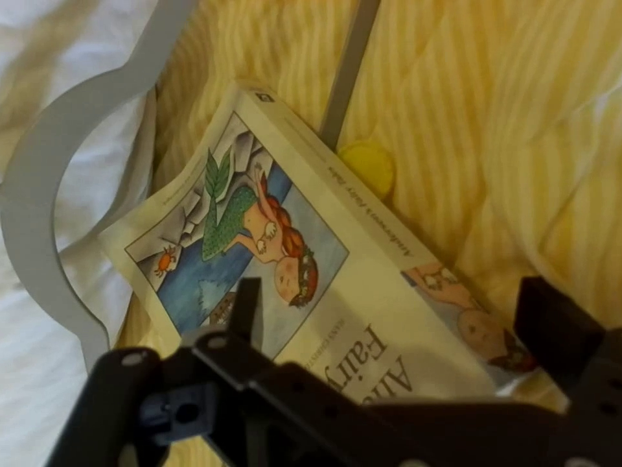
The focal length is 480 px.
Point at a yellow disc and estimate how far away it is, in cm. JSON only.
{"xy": [367, 159], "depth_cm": 21.9}
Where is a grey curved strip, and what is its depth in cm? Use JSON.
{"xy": [70, 117], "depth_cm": 19.5}
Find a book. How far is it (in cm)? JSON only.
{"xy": [266, 213], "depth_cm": 21.5}
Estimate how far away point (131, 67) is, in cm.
19.8
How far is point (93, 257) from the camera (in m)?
0.254
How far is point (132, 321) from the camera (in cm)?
30.5
